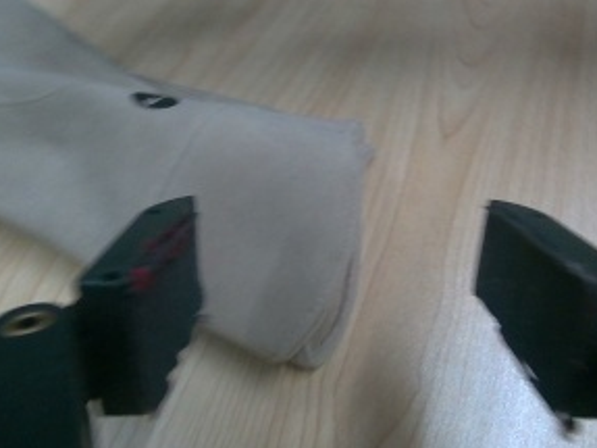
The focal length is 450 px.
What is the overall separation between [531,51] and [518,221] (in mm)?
155

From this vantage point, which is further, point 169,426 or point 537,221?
point 169,426

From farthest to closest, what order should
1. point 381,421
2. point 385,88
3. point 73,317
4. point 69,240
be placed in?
point 385,88 → point 69,240 → point 381,421 → point 73,317

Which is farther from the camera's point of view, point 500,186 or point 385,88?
point 385,88

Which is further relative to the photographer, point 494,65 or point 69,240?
point 494,65

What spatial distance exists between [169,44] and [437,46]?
13.0 cm

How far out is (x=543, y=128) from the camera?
18.0cm

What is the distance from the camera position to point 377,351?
0.449ft

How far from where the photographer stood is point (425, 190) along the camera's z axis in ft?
0.55

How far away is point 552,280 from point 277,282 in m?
0.07

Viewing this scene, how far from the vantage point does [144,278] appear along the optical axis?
0.07 metres

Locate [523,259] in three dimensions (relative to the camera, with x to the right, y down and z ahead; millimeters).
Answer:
(42, 7, 84)

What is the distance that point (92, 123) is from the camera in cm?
16.2

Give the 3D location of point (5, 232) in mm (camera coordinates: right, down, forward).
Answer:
(-110, 3, 168)

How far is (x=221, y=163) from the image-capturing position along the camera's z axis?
14.0 cm

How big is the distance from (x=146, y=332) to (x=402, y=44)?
189 mm

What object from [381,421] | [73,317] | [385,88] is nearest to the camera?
[73,317]

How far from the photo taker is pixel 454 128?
18.3 cm

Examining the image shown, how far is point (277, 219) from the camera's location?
13.2 centimetres

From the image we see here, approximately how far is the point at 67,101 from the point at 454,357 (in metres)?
0.16

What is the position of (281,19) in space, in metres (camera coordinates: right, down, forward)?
(-0.008, -0.104, 0.228)

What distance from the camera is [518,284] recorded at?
0.281ft

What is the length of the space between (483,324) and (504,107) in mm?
97
